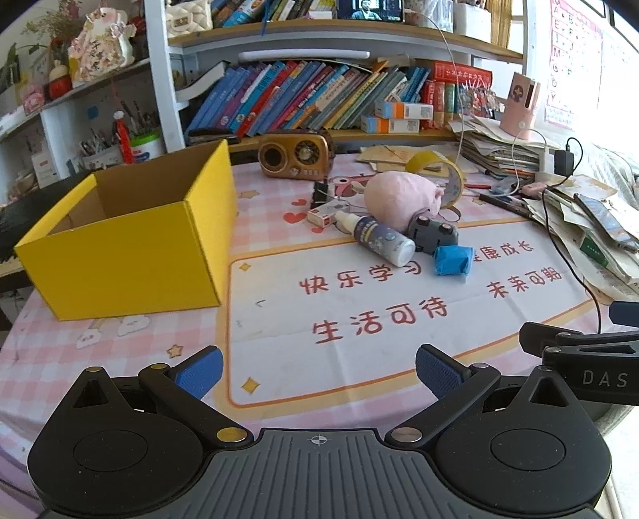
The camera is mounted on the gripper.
If you measured from the camera, would point <76, 275> or point <284, 28> be closer? point <76, 275>
Quick one: depth of point <155, 151>? 64.4 centimetres
How far are the open yellow cardboard box at <132, 240> and point <76, 275> from each other? 9.6 centimetres
Would you say the open yellow cardboard box at <132, 240> lies more than 40 centimetres from where the camera is? Answer yes or no. no
In terms of depth, which comes first from the camera: point <135, 300> or point <380, 143>? point <135, 300>
If I'm looking through this camera, how far away is the bench at <100, 359>? 23.6 centimetres
